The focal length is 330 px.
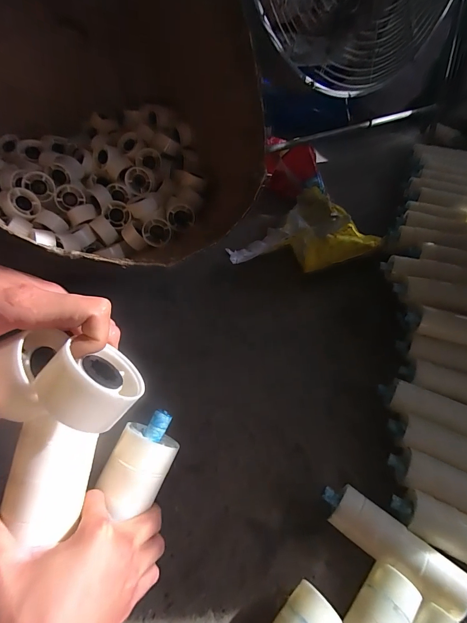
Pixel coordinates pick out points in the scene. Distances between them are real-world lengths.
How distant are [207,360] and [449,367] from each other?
0.474m

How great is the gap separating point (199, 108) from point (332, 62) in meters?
0.436

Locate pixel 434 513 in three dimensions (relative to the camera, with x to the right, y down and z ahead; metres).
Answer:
(0.295, 0.296, 0.462)

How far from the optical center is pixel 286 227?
937 millimetres

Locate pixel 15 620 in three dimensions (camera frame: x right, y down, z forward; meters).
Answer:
(-0.135, 0.192, 0.202)

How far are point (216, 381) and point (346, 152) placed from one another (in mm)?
1180

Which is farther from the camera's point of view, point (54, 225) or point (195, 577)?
point (54, 225)

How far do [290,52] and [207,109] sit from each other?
0.323m

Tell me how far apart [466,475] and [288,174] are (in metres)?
0.921

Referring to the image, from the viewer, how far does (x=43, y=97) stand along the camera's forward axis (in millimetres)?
778

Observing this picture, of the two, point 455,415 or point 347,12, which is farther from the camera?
point 347,12

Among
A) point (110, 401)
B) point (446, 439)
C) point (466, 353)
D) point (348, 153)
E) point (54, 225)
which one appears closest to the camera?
point (110, 401)

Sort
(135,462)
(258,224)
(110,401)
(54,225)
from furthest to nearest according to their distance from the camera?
(258,224), (54,225), (135,462), (110,401)

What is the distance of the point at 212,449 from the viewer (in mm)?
576

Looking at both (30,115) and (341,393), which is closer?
(341,393)

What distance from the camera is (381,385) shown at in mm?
602

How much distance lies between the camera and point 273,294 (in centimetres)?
79.9

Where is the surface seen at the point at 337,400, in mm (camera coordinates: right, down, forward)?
(196, 168, 598)

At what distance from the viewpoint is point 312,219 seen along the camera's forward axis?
0.987m

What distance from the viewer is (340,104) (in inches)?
46.71

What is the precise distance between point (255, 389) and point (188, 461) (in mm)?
176

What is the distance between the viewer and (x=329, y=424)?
58.1cm

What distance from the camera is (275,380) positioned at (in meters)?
0.634
